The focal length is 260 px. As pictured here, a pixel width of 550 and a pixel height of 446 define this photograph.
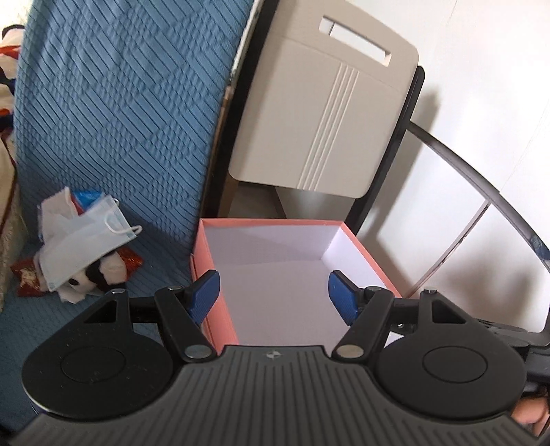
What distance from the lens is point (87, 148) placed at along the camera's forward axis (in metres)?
0.30

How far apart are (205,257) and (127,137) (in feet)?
0.69

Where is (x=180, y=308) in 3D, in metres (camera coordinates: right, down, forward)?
(-0.032, 0.032, 0.080)

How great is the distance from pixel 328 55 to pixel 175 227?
1.231 ft

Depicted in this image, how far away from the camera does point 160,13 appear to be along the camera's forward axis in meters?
0.23

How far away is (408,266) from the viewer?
0.53 metres

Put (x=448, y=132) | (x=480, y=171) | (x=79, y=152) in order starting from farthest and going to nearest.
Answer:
(x=448, y=132), (x=480, y=171), (x=79, y=152)

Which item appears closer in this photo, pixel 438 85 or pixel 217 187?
pixel 217 187

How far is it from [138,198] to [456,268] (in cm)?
60.3

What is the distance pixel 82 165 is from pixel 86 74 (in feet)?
0.47

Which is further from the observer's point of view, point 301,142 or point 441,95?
point 441,95

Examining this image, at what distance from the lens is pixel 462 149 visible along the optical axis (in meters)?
0.44

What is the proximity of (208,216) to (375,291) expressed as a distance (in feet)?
1.17

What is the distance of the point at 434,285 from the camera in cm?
45.7

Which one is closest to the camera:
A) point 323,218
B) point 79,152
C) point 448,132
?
point 79,152

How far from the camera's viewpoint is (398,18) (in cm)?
60.0

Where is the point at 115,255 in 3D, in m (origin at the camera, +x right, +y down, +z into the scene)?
(-0.253, 0.063, 0.349)

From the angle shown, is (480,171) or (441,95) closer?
(480,171)

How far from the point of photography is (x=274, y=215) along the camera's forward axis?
50.11 inches

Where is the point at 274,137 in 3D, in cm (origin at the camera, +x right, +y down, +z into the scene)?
(0.0, -12.2, 38.7)

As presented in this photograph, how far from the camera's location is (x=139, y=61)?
0.26m

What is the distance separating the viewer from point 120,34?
23.0cm

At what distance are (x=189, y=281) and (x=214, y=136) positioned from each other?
0.25 metres
